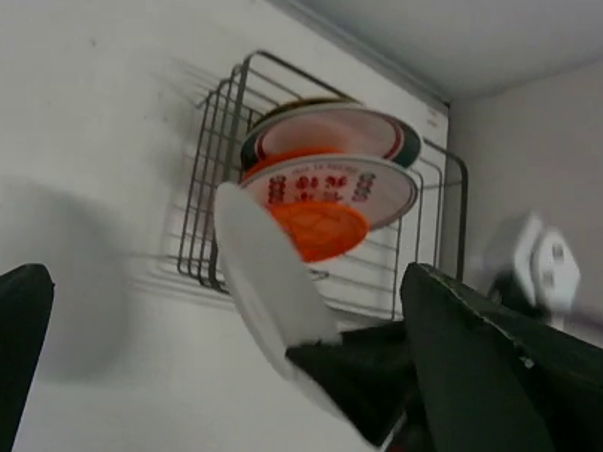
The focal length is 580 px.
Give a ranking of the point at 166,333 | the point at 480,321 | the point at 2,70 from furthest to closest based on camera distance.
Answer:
the point at 166,333 → the point at 2,70 → the point at 480,321

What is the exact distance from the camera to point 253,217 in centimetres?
40.3

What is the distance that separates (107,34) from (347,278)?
443 mm

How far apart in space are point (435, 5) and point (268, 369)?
53.6 centimetres

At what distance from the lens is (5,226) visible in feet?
1.64

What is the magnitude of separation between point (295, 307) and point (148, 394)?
28.5 centimetres

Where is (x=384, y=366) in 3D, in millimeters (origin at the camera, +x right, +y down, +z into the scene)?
(44, 75, 320)

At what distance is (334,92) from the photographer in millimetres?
825

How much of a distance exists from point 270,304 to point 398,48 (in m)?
0.64

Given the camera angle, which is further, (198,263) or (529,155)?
(529,155)

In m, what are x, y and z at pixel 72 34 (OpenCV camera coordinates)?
(-0.229, -0.192, 0.557)

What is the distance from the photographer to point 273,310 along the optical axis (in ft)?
1.25

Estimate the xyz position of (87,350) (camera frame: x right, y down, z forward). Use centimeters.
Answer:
(-20.6, 12.0, 54.5)

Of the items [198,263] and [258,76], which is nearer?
[198,263]

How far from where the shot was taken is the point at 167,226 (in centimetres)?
61.9

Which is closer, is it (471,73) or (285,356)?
(285,356)

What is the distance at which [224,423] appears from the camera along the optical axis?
0.65 metres

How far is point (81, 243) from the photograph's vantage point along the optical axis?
549mm

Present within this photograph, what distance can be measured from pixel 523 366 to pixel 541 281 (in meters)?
0.18

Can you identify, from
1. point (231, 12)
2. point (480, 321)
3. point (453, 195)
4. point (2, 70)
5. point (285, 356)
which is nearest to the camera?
point (480, 321)

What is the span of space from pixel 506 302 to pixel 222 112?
1.629ft

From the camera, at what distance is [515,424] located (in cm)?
9.1

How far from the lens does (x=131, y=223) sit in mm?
589
